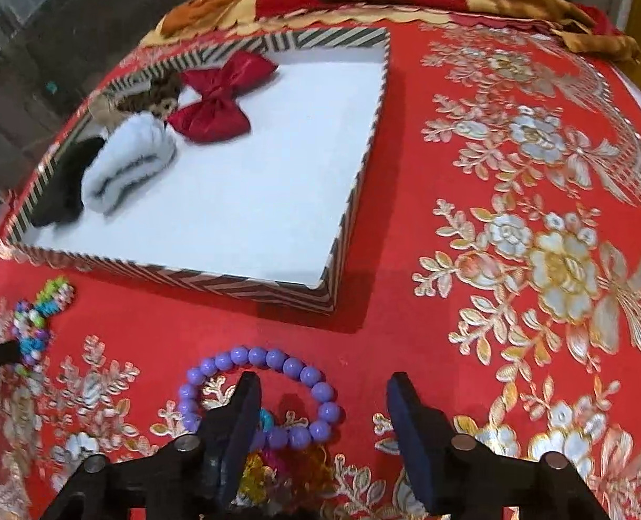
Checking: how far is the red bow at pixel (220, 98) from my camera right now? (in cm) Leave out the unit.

23.0

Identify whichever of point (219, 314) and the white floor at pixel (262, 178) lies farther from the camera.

white floor at pixel (262, 178)

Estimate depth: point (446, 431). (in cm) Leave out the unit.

7.6

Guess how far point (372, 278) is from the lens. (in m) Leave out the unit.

0.158

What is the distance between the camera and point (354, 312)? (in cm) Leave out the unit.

15.2

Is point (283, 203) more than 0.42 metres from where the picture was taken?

no

